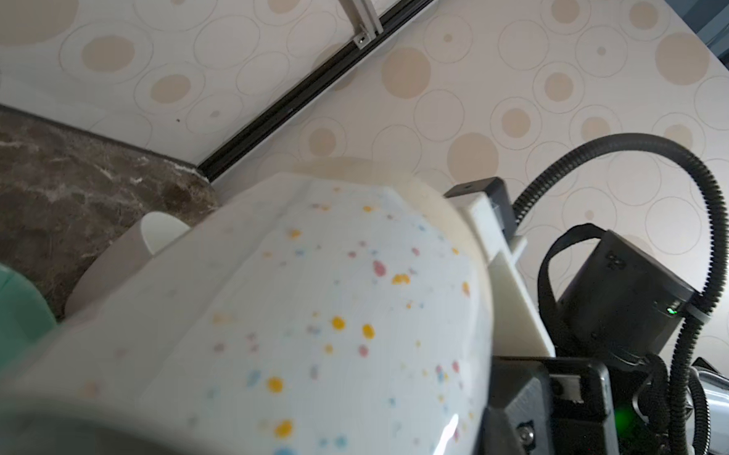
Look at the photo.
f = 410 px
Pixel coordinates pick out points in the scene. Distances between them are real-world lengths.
The point at (584, 432) lies at a distance from the point at (290, 236) of about six inches.
Relative to the point at (353, 261), the point at (644, 107) is further back by twenty-five inches.
The additional distance from the camera to the point at (584, 432), beyond the point at (290, 236), is three inches.
Measured from the camera, the point at (282, 56) is thirty-one inches away.
The estimated depth of the point at (268, 249) from the camera is three inches.
